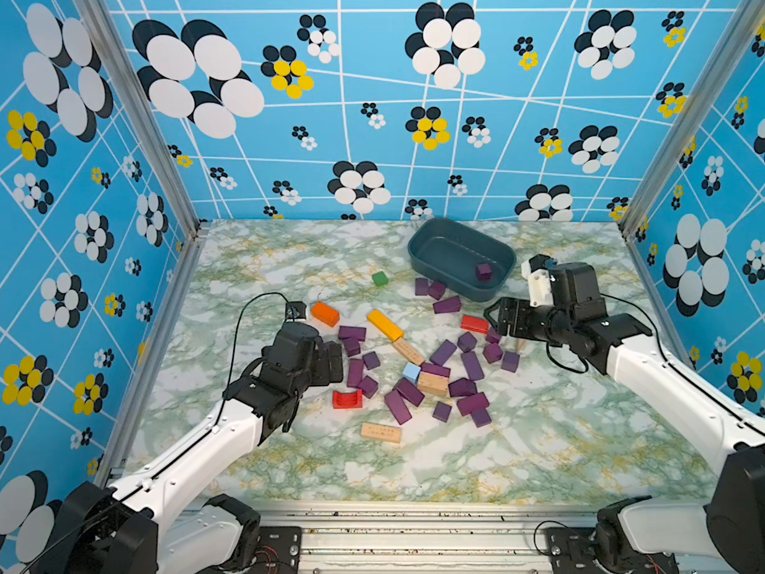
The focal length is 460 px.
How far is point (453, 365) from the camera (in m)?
0.972
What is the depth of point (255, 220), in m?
1.241
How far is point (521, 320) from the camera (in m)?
0.764
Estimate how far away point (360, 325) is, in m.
1.035
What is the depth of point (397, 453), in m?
0.858
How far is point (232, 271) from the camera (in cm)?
114.0
